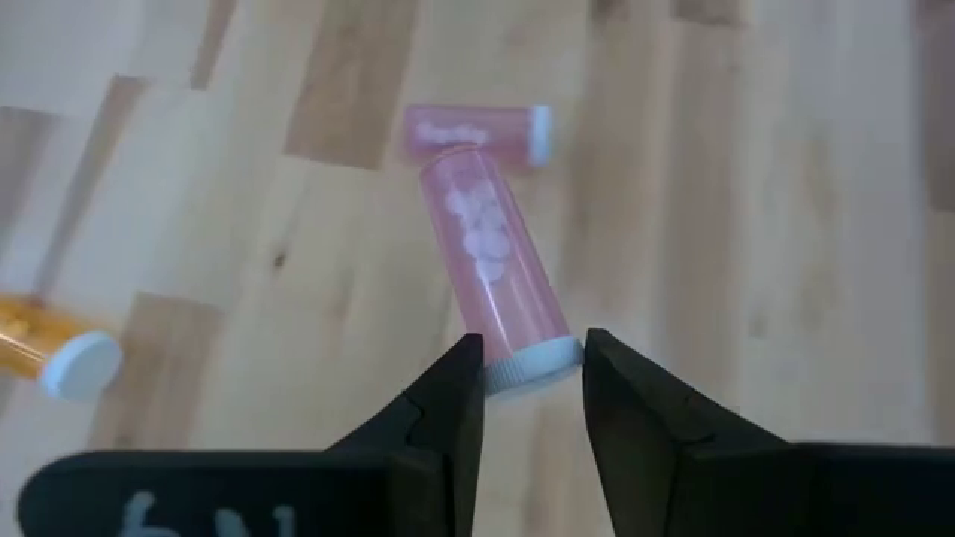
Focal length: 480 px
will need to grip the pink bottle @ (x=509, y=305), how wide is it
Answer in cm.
2.3 cm
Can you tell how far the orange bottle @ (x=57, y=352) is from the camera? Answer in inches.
7.0 in
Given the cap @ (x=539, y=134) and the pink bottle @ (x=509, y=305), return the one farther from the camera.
The cap
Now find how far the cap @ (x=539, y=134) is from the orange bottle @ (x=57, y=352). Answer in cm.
20.6 cm
